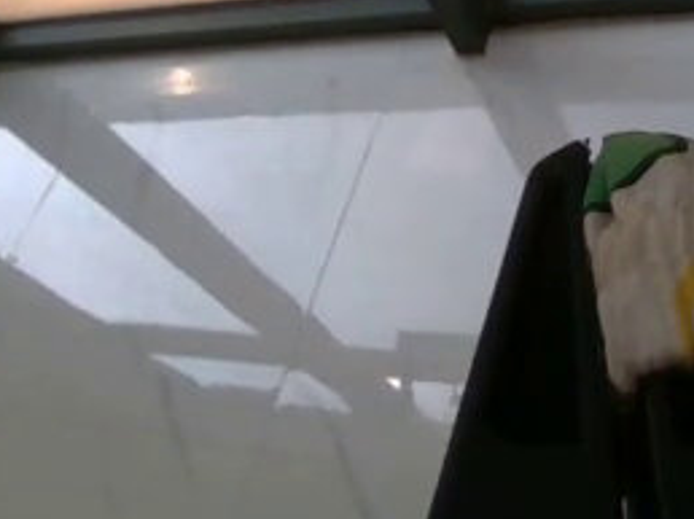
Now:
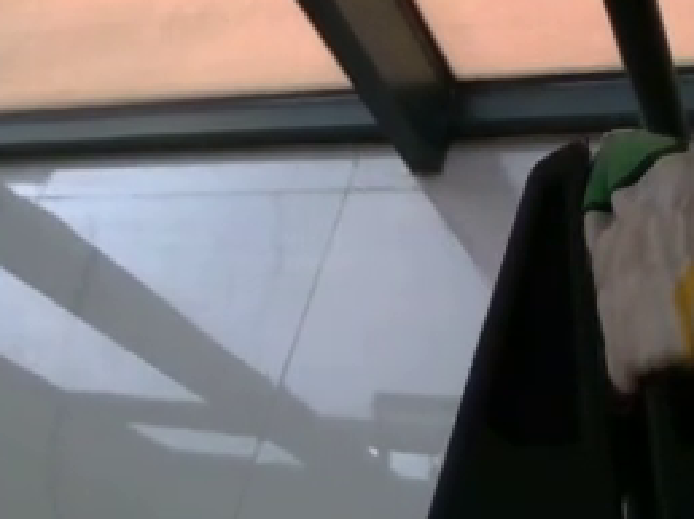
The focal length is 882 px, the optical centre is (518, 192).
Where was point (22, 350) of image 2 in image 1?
[77, 269]
